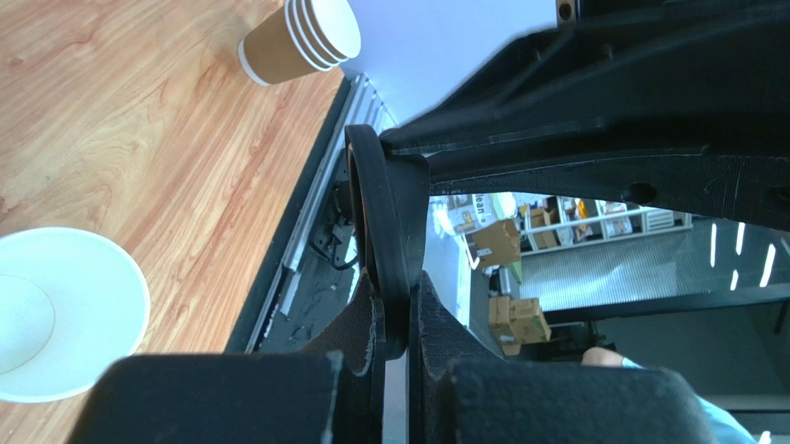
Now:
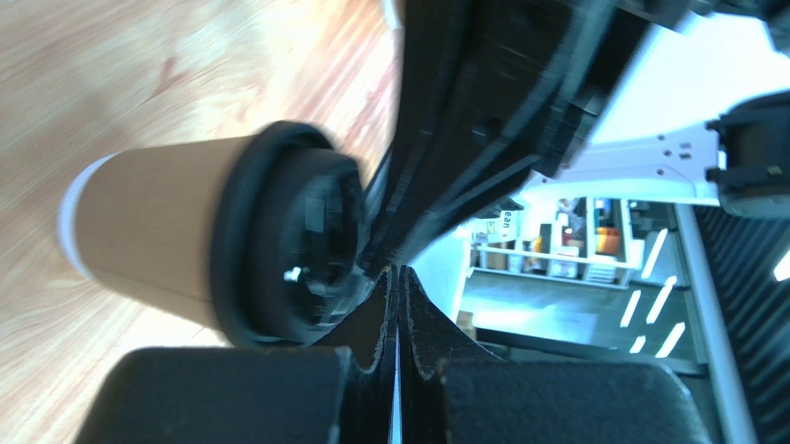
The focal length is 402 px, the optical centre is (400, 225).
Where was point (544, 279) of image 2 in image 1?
[601, 242]
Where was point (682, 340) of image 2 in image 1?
[778, 262]
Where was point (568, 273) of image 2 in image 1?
[625, 229]
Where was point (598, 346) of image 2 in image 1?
[687, 294]
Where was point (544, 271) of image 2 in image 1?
[599, 235]
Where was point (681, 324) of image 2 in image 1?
[771, 245]
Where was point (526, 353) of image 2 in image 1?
[607, 322]
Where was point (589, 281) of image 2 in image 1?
[649, 231]
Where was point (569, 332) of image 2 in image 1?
[648, 288]
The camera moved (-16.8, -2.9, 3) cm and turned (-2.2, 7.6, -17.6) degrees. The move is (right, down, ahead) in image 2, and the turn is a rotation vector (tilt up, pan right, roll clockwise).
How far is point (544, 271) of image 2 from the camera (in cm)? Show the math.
Match in image 1: (599, 235)
Lens distortion: small
Without the rotation = (599, 235) rotated by (2.2, -7.6, 17.6) degrees = (528, 268)
Shift in x = 528 - 544 = -16 px
Pixels from centre = 528 - 400 = 128 px
Depth = (focal length × move right - pixels from centre × move ahead) / shift = (402 × (-16.8) - 128 × 3) / (-16) = (-6753.6 - 384) / (-16) = -7137.6 / (-16) = 446.1 cm
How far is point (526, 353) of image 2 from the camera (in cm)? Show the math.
Match in image 1: (607, 322)
Lens distortion: small
Without the rotation = (607, 322) rotated by (2.2, -7.6, 17.6) degrees = (509, 348)
Shift in x = 509 - 526 = -17 px
Pixels from centre = 509 - 400 = 109 px
Depth = (focal length × move right - pixels from centre × move ahead) / shift = (402 × (-16.8) - 109 × 3) / (-17) = (-6753.6 - 327) / (-17) = -7080.6 / (-17) = 416.5 cm
